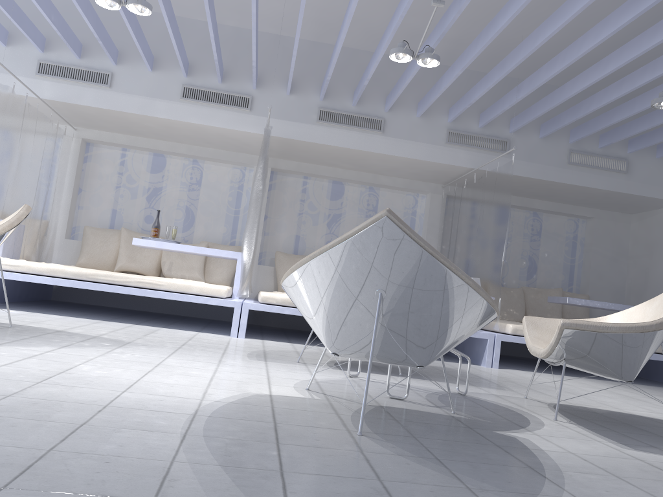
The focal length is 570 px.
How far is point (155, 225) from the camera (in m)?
5.667
